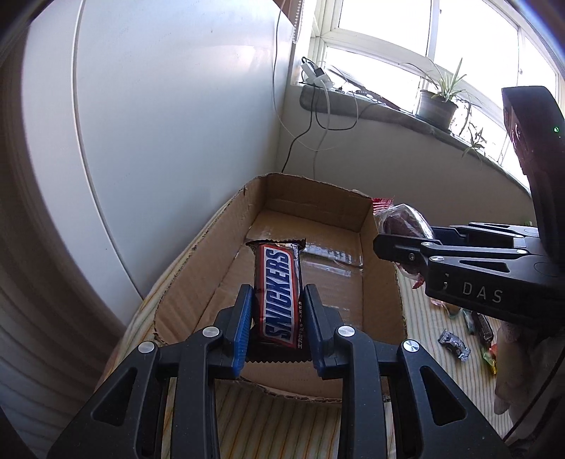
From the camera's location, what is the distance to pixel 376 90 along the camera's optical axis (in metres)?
1.024

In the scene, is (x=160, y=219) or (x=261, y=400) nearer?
(x=261, y=400)

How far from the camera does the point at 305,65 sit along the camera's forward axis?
558 mm

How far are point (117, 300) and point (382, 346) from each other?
19.6 centimetres

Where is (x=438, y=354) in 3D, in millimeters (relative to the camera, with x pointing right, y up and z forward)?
(180, -135, 167)

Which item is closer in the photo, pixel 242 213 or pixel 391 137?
pixel 242 213

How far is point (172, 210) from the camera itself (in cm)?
22.3

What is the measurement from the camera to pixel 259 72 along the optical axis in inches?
12.95

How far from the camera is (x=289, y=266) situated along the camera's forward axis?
11.9 cm

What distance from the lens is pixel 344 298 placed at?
221 mm

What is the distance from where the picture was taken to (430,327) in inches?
7.77

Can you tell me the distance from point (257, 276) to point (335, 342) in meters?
0.056

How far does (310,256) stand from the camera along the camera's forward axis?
0.864 ft

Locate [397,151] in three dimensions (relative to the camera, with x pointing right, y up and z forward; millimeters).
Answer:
(366, 255, 562)

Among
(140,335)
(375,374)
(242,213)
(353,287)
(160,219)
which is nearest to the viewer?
(375,374)

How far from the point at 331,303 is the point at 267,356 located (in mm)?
135

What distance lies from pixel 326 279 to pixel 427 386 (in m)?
0.192
